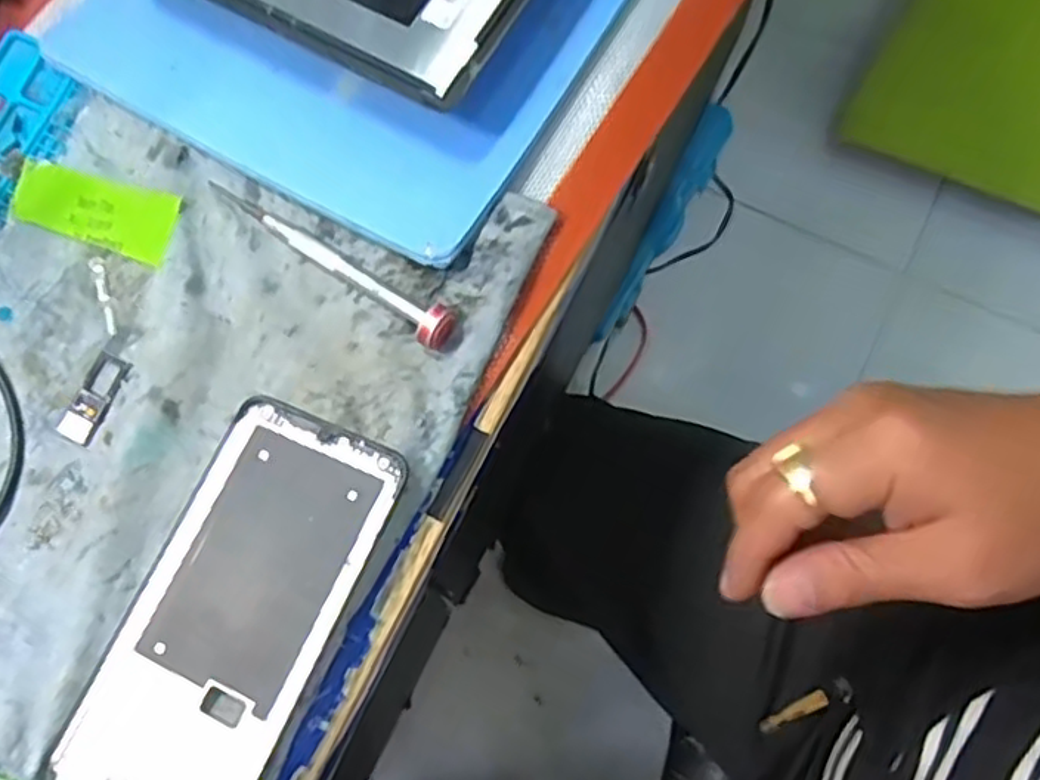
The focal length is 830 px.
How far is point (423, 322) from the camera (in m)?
0.33
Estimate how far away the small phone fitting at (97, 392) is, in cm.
33.3
